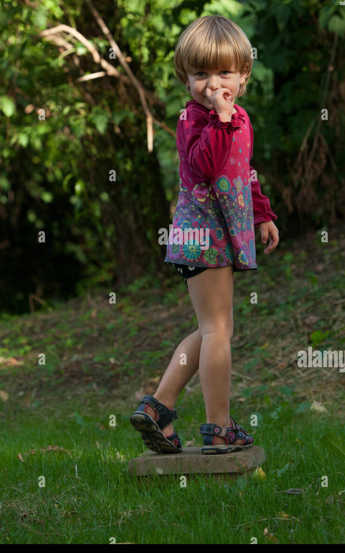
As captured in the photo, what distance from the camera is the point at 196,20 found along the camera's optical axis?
526 centimetres

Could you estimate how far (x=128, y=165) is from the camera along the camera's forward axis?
567 inches

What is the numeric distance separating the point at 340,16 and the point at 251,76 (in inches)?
107

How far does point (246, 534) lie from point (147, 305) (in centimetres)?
998

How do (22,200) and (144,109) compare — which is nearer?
(144,109)

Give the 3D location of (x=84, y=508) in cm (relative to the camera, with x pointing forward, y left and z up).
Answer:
(489, 33, -87)

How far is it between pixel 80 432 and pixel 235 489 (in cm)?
347

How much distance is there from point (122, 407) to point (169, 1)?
5.91 m

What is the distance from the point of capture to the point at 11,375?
11752 mm

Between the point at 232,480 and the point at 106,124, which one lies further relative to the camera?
the point at 106,124

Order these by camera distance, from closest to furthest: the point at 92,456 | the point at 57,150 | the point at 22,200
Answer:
the point at 92,456 → the point at 57,150 → the point at 22,200

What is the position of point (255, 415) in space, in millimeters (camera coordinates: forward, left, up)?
(6995, -443, -747)

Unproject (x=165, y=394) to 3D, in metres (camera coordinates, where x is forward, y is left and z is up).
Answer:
(5.41, 0.03, -0.49)

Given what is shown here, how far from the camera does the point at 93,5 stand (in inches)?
531

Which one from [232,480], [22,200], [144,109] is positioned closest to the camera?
[232,480]

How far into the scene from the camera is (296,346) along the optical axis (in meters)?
9.62

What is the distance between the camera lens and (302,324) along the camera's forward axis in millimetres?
10083

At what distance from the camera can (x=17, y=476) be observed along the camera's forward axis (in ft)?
19.6

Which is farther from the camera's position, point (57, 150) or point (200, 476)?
point (57, 150)

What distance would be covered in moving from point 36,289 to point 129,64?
8197mm

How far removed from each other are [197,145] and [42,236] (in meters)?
14.9

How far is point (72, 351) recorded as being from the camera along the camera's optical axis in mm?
12386

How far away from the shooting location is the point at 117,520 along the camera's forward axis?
4.57 meters
